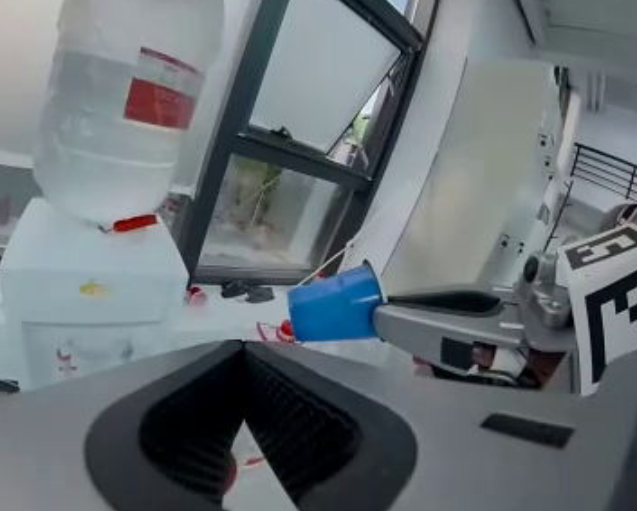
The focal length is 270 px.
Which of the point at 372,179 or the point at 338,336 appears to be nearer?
the point at 338,336

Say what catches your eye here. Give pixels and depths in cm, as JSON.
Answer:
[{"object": "cup", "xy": [332, 307], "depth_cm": 22.4}, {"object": "dispenser", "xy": [96, 288], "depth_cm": 31.8}]

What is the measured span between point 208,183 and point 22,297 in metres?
0.756

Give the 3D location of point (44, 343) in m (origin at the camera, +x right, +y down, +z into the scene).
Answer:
(-0.455, 0.181, 0.321)

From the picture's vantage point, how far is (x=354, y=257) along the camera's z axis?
162.9cm

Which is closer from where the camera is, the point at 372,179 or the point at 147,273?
the point at 147,273

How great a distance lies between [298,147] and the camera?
1155 mm

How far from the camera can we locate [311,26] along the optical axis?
0.926m

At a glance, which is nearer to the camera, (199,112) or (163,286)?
(163,286)

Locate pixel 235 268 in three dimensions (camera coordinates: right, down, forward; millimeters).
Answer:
(-412, 71, 1332)

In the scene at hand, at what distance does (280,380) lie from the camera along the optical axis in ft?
0.293

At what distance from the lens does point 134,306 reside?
0.378m

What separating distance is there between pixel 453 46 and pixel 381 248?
3.782ft

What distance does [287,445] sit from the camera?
8.9 cm

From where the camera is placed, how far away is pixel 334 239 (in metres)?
1.690

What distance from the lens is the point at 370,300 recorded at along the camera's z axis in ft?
0.705

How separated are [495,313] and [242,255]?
1336mm

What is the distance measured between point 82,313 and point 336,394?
0.435 metres
